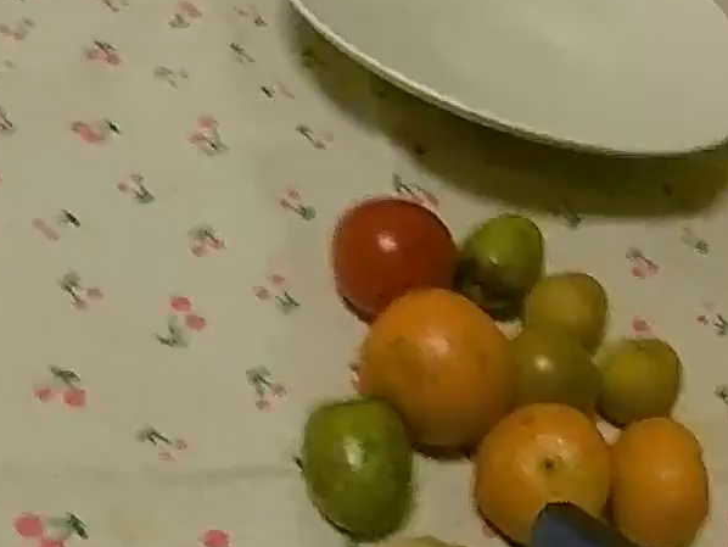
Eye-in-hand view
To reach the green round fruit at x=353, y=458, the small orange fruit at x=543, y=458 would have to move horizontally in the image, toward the left.
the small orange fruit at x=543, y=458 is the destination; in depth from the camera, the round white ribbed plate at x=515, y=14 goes closer
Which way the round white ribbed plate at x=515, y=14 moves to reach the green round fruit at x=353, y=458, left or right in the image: left.
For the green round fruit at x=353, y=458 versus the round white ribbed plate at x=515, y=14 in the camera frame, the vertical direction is down.
